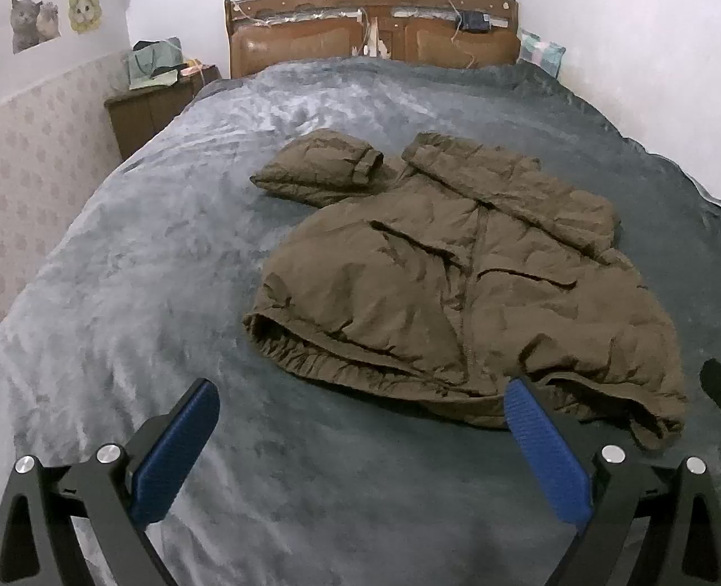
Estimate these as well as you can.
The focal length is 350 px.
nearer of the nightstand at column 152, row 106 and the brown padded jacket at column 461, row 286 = brown padded jacket
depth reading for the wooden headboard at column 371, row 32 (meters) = 1.56
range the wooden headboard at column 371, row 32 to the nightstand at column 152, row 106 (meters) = 1.29
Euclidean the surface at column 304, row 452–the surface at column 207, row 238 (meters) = 0.38
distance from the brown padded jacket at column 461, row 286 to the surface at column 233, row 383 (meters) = 0.30
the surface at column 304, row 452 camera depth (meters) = 0.29
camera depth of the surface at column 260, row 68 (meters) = 1.60
